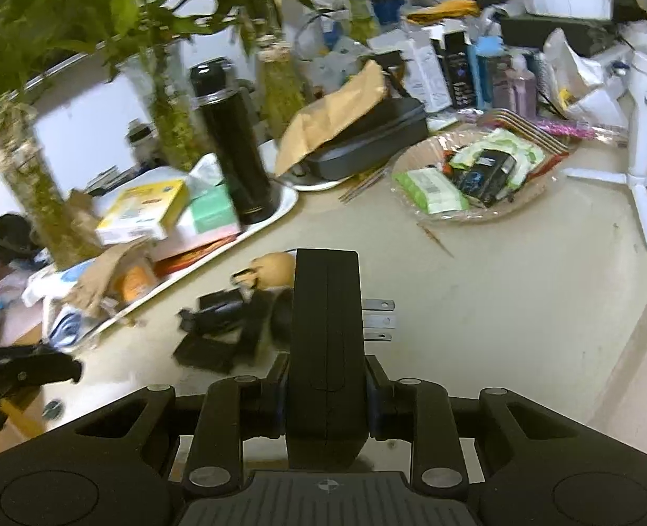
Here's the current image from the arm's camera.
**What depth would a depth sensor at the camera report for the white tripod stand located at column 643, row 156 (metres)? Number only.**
0.350

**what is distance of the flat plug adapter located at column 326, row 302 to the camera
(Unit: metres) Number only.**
0.135

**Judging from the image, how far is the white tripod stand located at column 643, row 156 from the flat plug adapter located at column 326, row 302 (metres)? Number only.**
0.466

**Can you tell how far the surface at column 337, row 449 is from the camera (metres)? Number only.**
0.105

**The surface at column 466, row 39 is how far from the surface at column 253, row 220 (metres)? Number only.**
0.520

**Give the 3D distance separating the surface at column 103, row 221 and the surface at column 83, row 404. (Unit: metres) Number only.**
0.251

